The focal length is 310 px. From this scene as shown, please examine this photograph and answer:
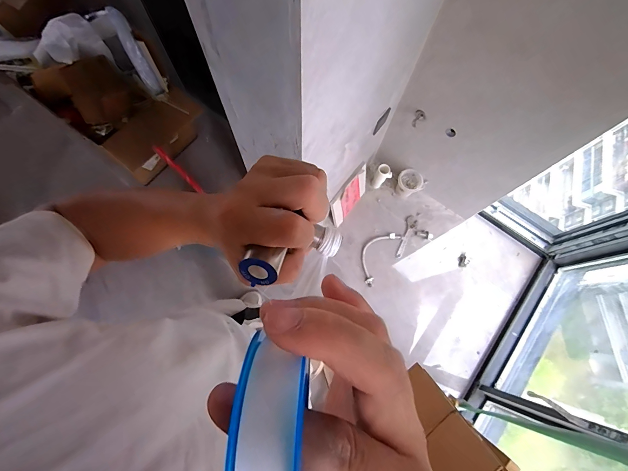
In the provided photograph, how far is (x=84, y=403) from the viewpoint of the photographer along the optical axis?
202 mm

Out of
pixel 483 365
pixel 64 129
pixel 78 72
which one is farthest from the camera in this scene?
pixel 64 129

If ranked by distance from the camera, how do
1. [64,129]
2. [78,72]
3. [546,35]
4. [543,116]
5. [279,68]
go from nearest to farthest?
1. [279,68]
2. [546,35]
3. [543,116]
4. [78,72]
5. [64,129]

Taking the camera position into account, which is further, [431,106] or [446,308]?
[446,308]

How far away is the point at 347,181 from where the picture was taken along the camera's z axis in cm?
140.1

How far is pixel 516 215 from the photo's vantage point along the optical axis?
1.632 metres

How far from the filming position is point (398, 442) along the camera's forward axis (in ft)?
0.418

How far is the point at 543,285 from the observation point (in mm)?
1526

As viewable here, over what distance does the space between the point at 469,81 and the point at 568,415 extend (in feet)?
3.685

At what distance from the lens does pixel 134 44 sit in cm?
117.4

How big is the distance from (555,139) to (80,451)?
1327 millimetres

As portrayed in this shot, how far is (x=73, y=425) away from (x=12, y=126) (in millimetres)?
2087

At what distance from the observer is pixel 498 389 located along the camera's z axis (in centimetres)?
132.6

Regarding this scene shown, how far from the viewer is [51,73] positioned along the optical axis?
1.111 meters

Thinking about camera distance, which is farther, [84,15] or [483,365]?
[483,365]

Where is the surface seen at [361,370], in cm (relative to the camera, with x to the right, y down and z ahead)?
(1.7, 4.8, 11.0)

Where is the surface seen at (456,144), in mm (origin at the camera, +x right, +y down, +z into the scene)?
(607, -387, 1318)

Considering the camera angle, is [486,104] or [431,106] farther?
[431,106]

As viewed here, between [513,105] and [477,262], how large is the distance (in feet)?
2.752

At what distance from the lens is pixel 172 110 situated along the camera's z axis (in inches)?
53.49

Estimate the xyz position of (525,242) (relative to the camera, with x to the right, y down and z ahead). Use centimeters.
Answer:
(109.7, 3.5, 160.8)

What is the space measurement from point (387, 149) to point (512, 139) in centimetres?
58.9

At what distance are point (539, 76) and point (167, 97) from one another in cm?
138.7
